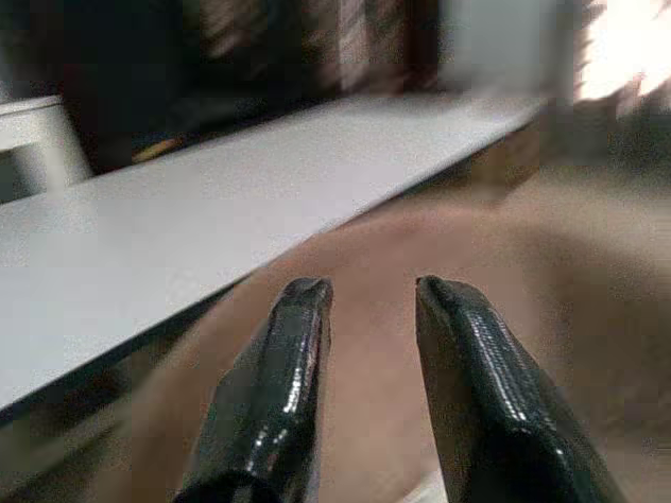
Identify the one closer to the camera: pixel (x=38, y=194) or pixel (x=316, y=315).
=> Pixel (x=316, y=315)
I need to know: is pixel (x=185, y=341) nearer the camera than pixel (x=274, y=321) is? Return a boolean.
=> False
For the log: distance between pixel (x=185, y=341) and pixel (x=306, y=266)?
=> Roughly 0.142 m
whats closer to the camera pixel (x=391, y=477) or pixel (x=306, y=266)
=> Pixel (x=391, y=477)
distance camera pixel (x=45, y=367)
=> Roughly 0.398 m
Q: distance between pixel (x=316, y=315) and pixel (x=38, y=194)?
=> Roughly 1.097 m
